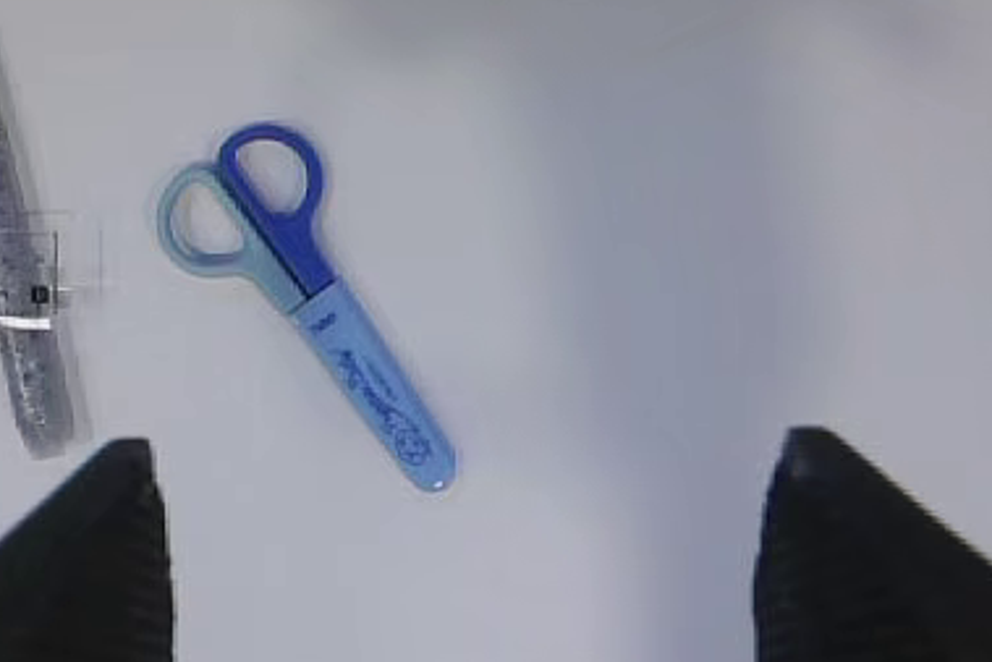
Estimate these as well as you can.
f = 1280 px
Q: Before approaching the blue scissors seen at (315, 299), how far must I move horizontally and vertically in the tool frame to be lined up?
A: 0.038 m to the left; 0.112 m down
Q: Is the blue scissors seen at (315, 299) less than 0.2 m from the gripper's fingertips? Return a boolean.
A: False
